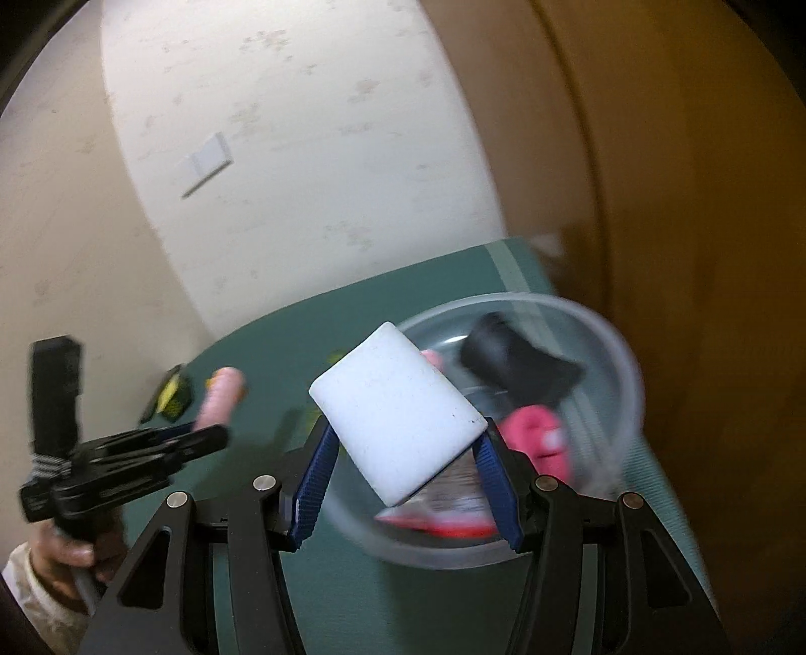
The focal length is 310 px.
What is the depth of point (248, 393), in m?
0.342
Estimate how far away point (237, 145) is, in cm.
48.5
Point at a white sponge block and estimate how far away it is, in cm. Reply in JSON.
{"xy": [398, 417], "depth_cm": 10.4}
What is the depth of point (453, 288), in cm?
31.6
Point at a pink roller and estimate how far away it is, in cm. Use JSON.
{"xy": [225, 387], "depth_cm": 21.0}
